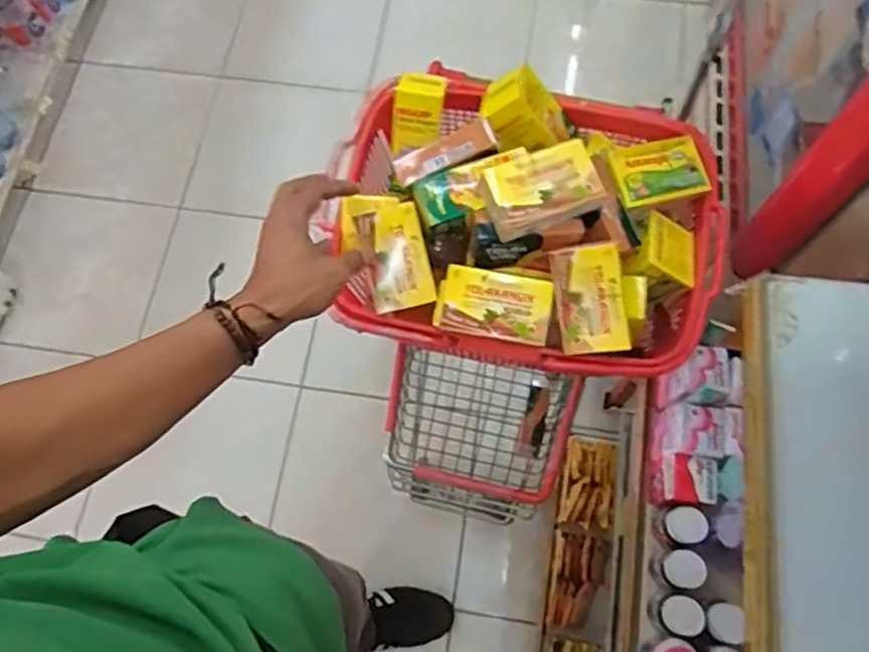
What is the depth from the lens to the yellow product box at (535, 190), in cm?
62.9
